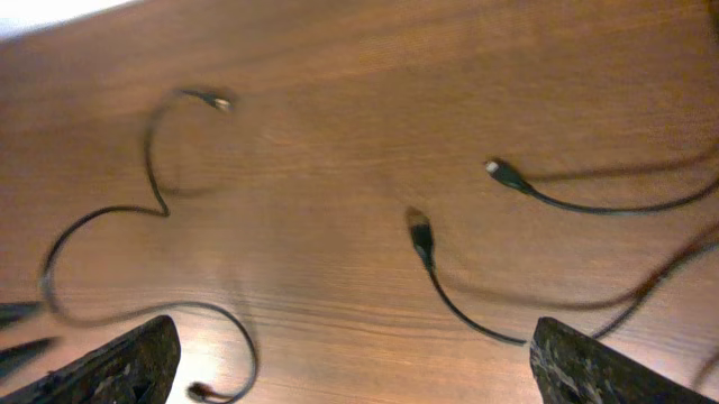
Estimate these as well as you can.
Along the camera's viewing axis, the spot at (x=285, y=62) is 41.1 centimeters out.
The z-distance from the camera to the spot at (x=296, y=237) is 40.9 centimeters.
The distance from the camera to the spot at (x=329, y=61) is 39.4 centimeters.
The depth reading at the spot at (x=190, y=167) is 45.7 centimeters.
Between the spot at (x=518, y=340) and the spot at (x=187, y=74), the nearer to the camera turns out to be the spot at (x=518, y=340).
